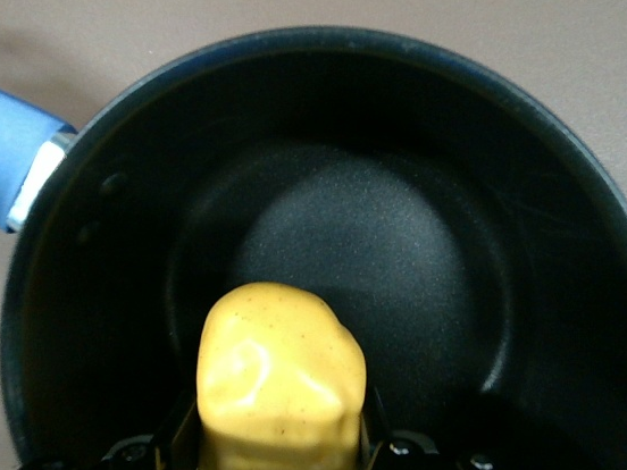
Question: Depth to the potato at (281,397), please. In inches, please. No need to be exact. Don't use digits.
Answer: five inches

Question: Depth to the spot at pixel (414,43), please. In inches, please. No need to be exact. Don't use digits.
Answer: four inches

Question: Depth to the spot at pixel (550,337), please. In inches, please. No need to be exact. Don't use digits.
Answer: six inches

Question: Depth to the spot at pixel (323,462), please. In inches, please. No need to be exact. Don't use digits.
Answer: five inches

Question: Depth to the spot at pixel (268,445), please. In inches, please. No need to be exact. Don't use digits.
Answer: five inches

